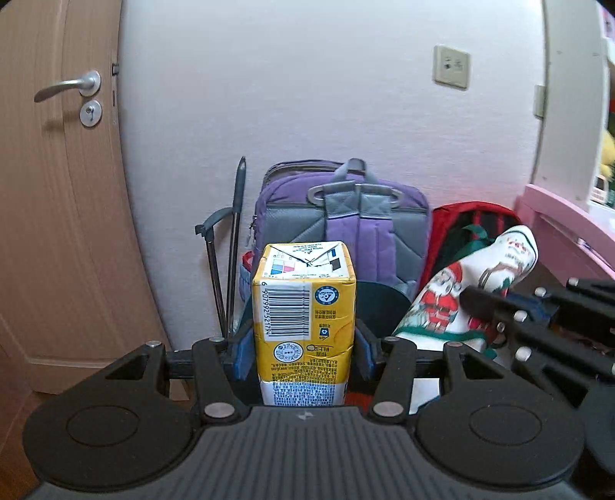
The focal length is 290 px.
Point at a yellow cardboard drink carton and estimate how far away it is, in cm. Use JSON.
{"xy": [304, 285], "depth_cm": 10.4}
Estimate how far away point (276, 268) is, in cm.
11.5
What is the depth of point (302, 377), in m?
0.116
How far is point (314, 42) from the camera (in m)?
0.447
